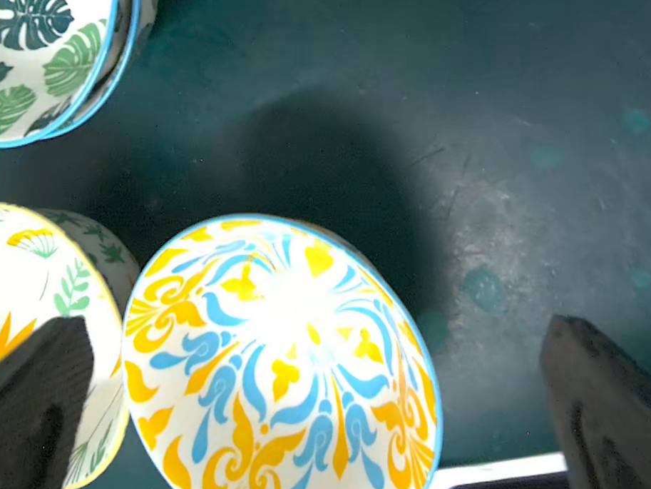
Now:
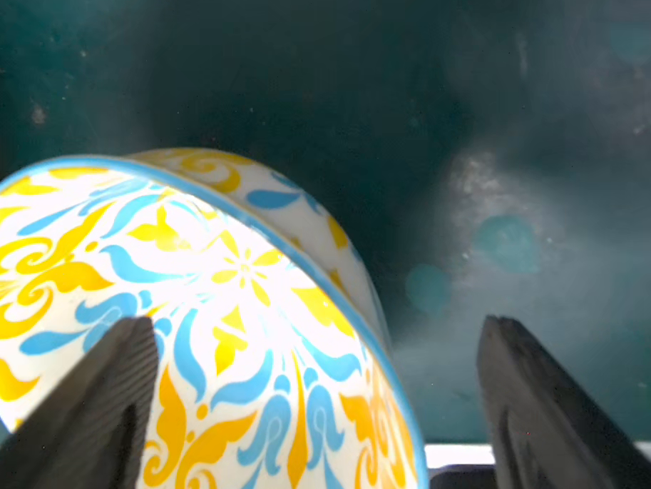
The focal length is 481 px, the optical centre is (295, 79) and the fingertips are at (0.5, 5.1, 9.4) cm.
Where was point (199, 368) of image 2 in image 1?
[261, 396]
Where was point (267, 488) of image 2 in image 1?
[319, 479]
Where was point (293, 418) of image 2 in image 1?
[335, 431]
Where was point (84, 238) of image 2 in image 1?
[198, 283]
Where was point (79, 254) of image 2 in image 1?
[192, 295]
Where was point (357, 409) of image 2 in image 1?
[386, 412]
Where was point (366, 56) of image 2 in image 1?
[387, 163]
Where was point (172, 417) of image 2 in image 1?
[243, 431]
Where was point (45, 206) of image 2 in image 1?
[195, 252]
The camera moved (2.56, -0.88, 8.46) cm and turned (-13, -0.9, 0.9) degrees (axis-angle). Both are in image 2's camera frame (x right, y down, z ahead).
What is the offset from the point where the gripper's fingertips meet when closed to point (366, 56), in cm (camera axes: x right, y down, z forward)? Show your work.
Same point in image 1: (387, 163)
Lens distortion: small
Without the rotation = (387, 163) rotated by (13, 0.9, -0.9) degrees = (394, 52)
Parallax in x = 394 - 366 = 28 px
Pixels from centre = 394 - 295 = 99 px
Depth = (focal length * move right - pixels from centre * move ahead) / parallax = (481 * 2.56 - 99 * 8.46) / 28 = (1231.36 - 837.54) / 28 = 393.82 / 28 = 14.1 cm
Right of the camera = (x - centre x) * depth / focal length = (366 - 295) * 14.1 / 481 = 2.1 cm
Down from the camera = (y - centre y) * depth / focal length = (56 - 79) * 14.1 / 481 = -0.7 cm
Offset = (right, down, depth) - fingertips = (2.1, -0.7, 14.1) - (0.5, 5.1, 9.4) = (1.6, -5.8, 4.7) cm
If I closed now, would that point be between the fingertips? no
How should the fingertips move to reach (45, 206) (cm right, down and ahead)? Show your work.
Same point in image 1: (195, 252)
Lens distortion: small
Without the rotation = (195, 252) rotated by (13, 0.9, -0.9) degrees = (210, 137)
Parallax in x = 210 - 45 = 165 px
Pixels from centre = 210 - 295 = -85 px
Depth = (focal length * move right - pixels from centre * move ahead) / parallax = (481 * 2.56 - (-85) * 8.46) / 165 = (1231.36 - (-719.1)) / 165 = 1950.46 / 165 = 11.8 cm
Right of the camera: about -6.1 cm
Down from the camera: about 2.9 cm
Offset = (right, down, depth) - fingertips = (-6.1, 2.9, 11.8) - (0.5, 5.1, 9.4) = (-6.6, -2.2, 2.4) cm
If I closed now, would that point be between the fingertips? no
